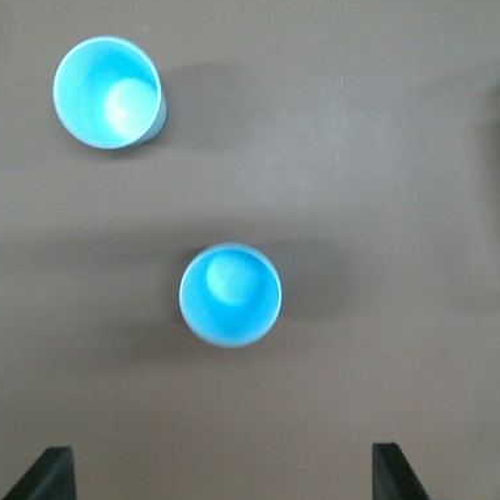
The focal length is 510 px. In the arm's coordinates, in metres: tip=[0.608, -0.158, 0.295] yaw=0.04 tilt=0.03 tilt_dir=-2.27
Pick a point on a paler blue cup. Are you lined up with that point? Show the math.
Paler blue cup: at (107, 97)
Going straight down, the gripper lands at: (250, 288)
Gap right in the picture ≈ -0.118 m
Gap up in the picture ≈ 0.166 m
Picture right, in the arm's axes = (cos(yaw), sin(yaw)) = (cos(0.04), sin(0.04)) = (0.999, 0.040)
Picture up, in the arm's axes = (-sin(yaw), cos(yaw)) = (-0.040, 0.999)
Move = gap right × picture right + gap up × picture up = -0.118 × (0.999, 0.040) + 0.166 × (-0.040, 0.999) = (-0.125, 0.161) m
Target = tip + move = (0.608, -0.158) + (-0.125, 0.161) = (0.483, 0.003) m
Distance to move = √((-0.125)² + 0.161²) = 0.204 m
Lined up (within 0.02 m)? 0.204 ≥ 0.02, so no
